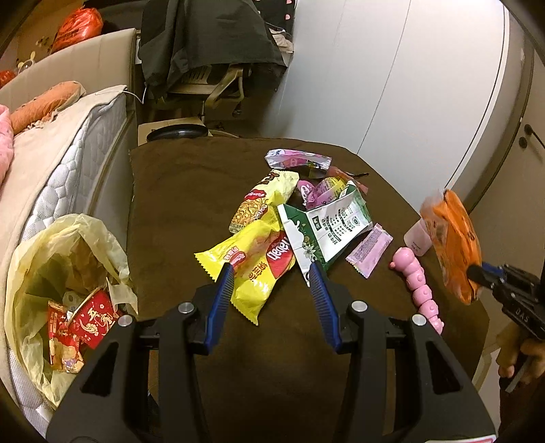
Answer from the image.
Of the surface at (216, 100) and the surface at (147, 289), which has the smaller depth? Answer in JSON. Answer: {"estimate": "surface at (147, 289)"}
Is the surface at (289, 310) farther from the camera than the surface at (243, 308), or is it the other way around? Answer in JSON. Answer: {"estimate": "surface at (289, 310)"}
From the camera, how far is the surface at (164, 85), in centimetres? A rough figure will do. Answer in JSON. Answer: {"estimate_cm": 72}
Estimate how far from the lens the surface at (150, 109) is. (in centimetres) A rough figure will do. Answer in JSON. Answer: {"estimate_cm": 115}
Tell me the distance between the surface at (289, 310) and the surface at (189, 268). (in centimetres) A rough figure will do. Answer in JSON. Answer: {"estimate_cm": 10}
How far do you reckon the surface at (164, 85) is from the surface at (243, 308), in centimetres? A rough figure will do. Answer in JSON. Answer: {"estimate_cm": 100}
